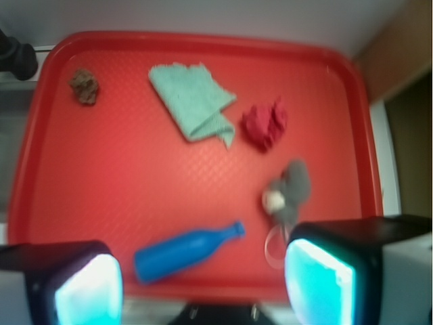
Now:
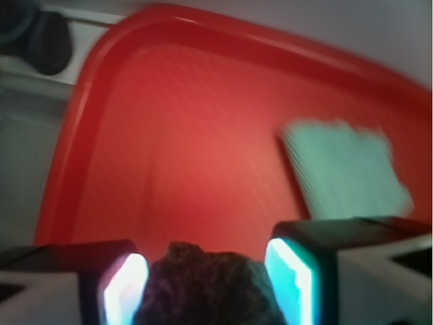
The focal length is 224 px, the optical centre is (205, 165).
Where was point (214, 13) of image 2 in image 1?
[106, 32]
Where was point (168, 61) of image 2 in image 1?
[87, 59]
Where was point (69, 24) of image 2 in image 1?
[35, 53]
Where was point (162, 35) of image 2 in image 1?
[82, 47]
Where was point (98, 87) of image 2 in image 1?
[51, 77]
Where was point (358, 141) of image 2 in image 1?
[195, 76]
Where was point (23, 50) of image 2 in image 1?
[11, 65]
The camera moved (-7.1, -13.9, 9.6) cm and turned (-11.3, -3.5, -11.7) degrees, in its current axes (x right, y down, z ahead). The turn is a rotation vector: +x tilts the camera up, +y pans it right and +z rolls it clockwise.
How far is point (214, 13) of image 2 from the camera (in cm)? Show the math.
Match in image 1: (106, 32)
Lens distortion: too large to triangulate
Estimated depth: about 13.4 cm
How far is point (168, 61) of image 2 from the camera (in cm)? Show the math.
Match in image 1: (87, 59)
Lens distortion: too large to triangulate
Estimated depth: about 14.4 cm
